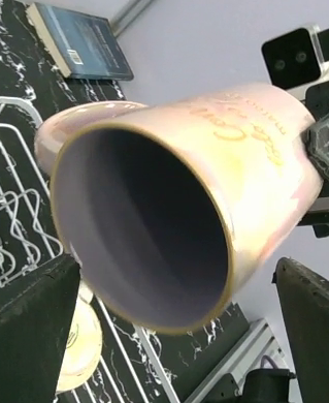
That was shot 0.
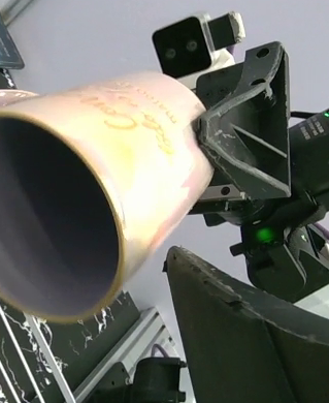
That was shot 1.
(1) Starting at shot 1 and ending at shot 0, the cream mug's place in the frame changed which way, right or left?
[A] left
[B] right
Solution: B
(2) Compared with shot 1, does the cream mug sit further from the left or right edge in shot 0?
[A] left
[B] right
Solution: A
